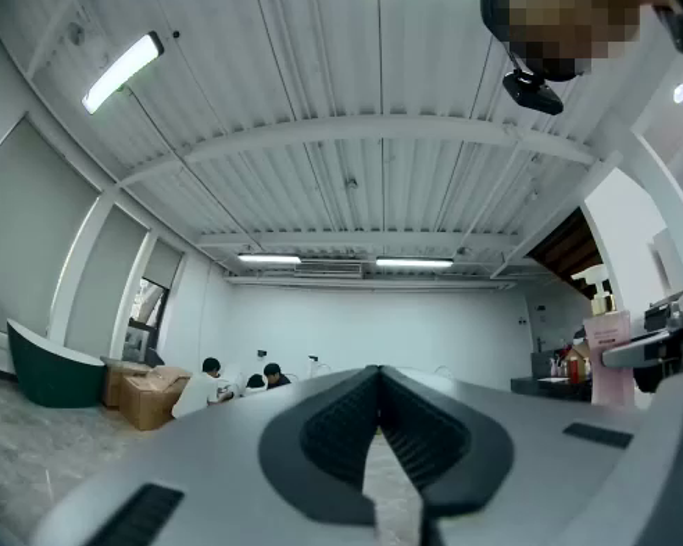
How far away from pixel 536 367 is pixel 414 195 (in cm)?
295.7

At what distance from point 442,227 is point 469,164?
1.096m

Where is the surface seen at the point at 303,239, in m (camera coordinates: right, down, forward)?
(-0.568, -0.487, 3.089)

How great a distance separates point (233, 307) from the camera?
184.00 inches

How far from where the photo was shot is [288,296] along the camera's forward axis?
455.7cm

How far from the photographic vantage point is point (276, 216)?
9.362 ft

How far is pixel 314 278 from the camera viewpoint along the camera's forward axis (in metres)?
4.086

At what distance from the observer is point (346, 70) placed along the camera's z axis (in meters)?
1.095

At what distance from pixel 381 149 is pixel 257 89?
1.140 m

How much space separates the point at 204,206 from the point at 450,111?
3220 mm

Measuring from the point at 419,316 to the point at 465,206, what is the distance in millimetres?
2388

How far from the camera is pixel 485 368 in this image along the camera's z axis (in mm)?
3253

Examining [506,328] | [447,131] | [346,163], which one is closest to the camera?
[447,131]

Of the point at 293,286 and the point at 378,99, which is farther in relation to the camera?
the point at 293,286

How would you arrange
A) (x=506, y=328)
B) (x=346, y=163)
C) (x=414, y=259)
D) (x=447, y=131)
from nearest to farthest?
(x=447, y=131) < (x=346, y=163) < (x=414, y=259) < (x=506, y=328)

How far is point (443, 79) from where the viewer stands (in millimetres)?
1014

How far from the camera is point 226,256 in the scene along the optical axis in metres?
4.126

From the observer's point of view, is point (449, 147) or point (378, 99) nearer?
point (378, 99)

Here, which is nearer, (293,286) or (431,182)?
(431,182)

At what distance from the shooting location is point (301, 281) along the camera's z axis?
413.8 centimetres

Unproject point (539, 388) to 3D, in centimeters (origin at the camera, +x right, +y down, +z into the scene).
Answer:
(188.8, 119.1, 138.0)

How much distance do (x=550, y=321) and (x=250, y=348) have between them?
6550 millimetres

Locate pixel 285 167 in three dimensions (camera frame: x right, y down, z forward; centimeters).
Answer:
(-60.2, -107.5, 202.0)
